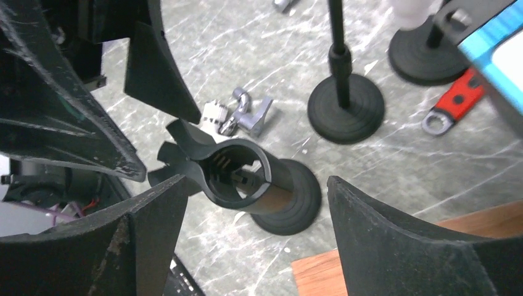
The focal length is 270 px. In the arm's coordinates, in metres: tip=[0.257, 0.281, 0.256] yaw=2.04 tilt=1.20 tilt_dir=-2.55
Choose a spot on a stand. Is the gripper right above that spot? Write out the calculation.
Stand: pixel (345, 107)
Spot straight below the gripper: (260, 182)
Gap right in the picture ≈ 0.049 m
Gap up in the picture ≈ 0.141 m
Picture right, in the arm's axes = (cos(yaw), sin(yaw)) = (cos(2.04), sin(2.04)) = (-0.452, 0.892)
Picture up, in the arm's axes = (-sin(yaw), cos(yaw)) = (-0.892, -0.452)
Move = gap right × picture right + gap up × picture up = 0.049 × (-0.452, 0.892) + 0.141 × (-0.892, -0.452) = (-0.148, -0.020) m
Target = tip + move = (0.257, 0.281) + (-0.148, -0.020) = (0.109, 0.261) m
Length of the move = √((-0.148)² + (-0.020)²) = 0.149 m
Lined up (within 0.02 m)? 0.149 ≥ 0.02, so no
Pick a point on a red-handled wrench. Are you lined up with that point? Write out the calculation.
Red-handled wrench: pixel (465, 92)
Spot straight below the gripper: (260, 182)
Gap right in the picture ≈ 0.199 m
Gap up in the picture ≈ 0.142 m
Picture right, in the arm's axes = (cos(yaw), sin(yaw)) = (cos(2.04), sin(2.04)) = (-0.452, 0.892)
Picture up, in the arm's axes = (-sin(yaw), cos(yaw)) = (-0.892, -0.452)
Move = gap right × picture right + gap up × picture up = 0.199 × (-0.452, 0.892) + 0.142 × (-0.892, -0.452) = (-0.217, 0.113) m
Target = tip + move = (0.257, 0.281) + (-0.217, 0.113) = (0.040, 0.394) m
Length of the move = √((-0.217)² + 0.113²) = 0.245 m
Lined up (within 0.02 m)? 0.245 ≥ 0.02, so no
